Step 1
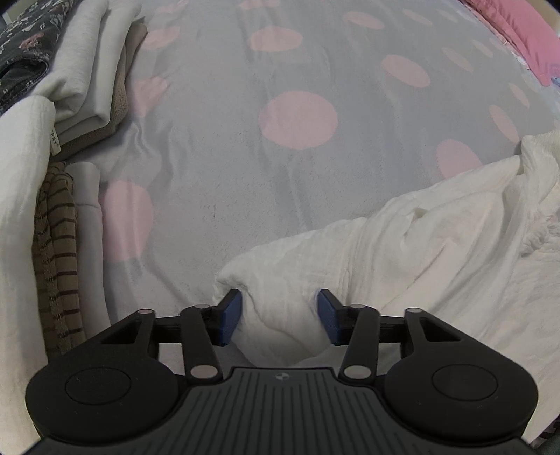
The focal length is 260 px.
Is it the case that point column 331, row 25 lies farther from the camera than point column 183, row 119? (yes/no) Yes.
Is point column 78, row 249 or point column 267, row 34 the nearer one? Point column 78, row 249.
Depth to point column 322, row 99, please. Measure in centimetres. 23.5 centimetres.
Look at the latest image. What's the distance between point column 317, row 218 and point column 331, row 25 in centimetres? 32.5 centimetres.
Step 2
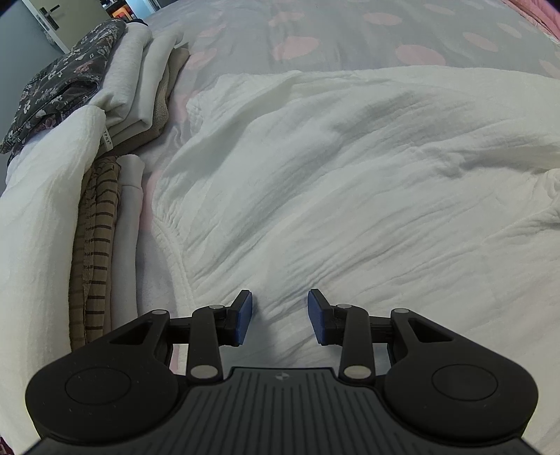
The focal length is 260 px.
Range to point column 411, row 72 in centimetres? 23.1 centimetres.
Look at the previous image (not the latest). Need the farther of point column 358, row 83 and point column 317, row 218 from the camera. Point column 358, row 83.
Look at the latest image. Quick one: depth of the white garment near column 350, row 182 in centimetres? 18.3 centimetres.
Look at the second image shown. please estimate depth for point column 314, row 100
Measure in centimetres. 20.0 centimetres.
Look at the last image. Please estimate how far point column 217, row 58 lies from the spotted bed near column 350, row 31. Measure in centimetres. 21.6 centimetres.
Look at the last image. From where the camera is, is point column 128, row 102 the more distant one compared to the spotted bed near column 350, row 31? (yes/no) No.
